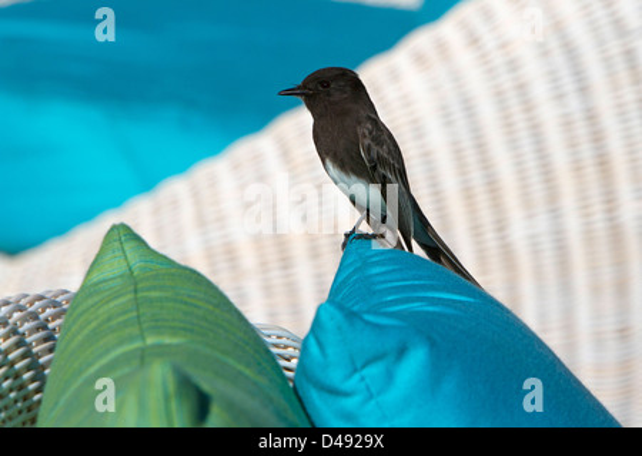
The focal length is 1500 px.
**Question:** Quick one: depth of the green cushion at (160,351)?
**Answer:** Somewhere near 83.0 cm.

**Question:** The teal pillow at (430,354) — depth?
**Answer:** Approximately 85.0 cm.

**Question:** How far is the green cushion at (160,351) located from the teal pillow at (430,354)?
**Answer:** It comes to 15.2 cm.

